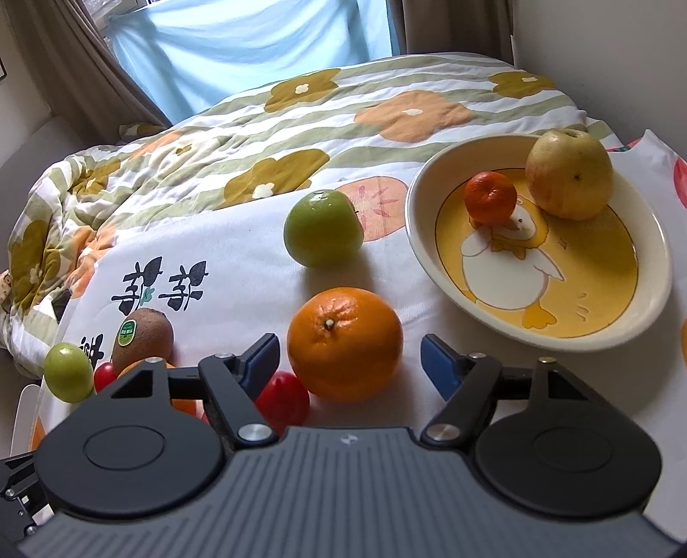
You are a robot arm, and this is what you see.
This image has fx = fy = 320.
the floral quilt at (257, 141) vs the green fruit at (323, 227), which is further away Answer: The floral quilt.
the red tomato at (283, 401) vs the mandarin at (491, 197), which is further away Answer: The mandarin.
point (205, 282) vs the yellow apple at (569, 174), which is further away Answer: Point (205, 282).
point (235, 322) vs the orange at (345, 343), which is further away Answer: Point (235, 322).
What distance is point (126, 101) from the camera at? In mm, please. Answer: About 1168 millimetres.
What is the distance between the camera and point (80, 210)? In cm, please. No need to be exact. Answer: About 77 centimetres.
